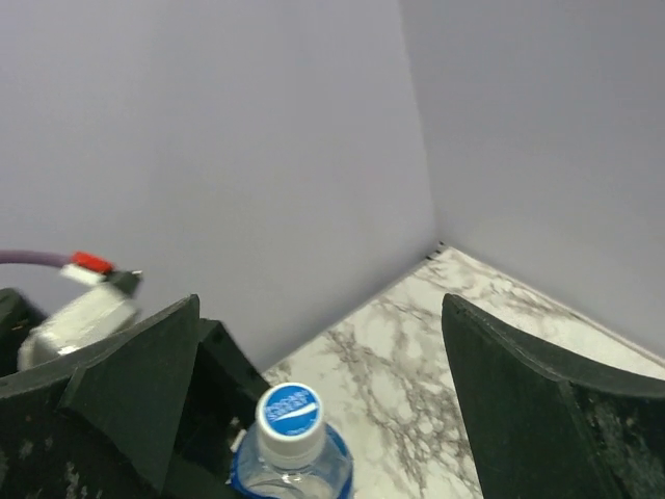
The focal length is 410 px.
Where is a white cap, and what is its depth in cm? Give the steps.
Pixel: (289, 410)
Opposite edges: (286, 383), (294, 467)
Size in pixels = sqrt((294 - 286)^2 + (467 - 383)^2) = 84 px
Real size ≈ 3.7 cm
Depth = focal length * real size / size in pixels = 410 * 3.7 / 84 = 18.1 cm
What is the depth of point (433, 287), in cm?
89.1
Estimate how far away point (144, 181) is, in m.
0.590
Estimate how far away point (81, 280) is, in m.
0.207
